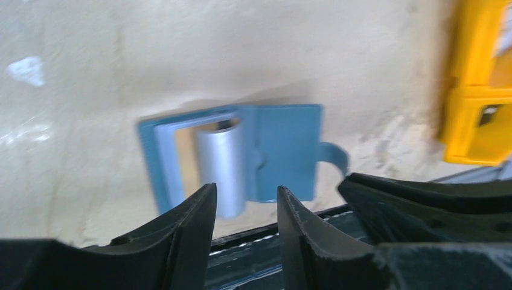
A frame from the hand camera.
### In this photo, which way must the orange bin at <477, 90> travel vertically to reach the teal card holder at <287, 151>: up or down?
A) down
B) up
A

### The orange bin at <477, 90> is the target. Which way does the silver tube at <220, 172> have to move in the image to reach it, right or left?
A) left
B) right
B

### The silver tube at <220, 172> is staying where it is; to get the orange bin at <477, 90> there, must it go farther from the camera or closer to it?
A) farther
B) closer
B

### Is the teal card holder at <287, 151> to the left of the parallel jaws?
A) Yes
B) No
B

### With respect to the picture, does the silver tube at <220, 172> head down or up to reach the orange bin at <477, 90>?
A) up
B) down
A

